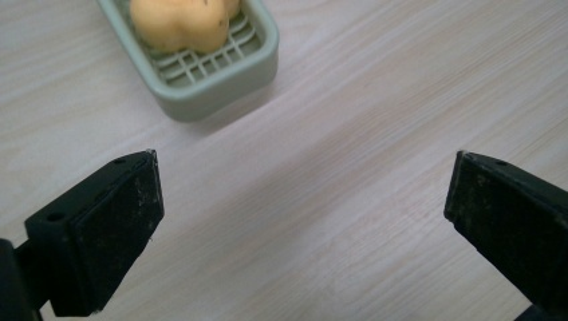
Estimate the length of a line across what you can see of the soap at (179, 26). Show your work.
Actual size: about 5.0 cm
Edge pixels: (134, 26), (228, 26)
Size in pixels = 228 - 134 = 94 px
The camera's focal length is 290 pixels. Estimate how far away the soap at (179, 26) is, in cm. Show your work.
Distance from the camera = focal length * actual size / size in pixels = 290 * 5.0 / 94 = 15.4 cm
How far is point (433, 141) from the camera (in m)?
0.21
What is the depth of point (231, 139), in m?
0.19
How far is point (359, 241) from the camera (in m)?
0.19
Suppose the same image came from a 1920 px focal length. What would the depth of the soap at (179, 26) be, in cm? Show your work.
Distance from the camera = focal length * actual size / size in pixels = 1920 * 5.0 / 94 = 102.1 cm
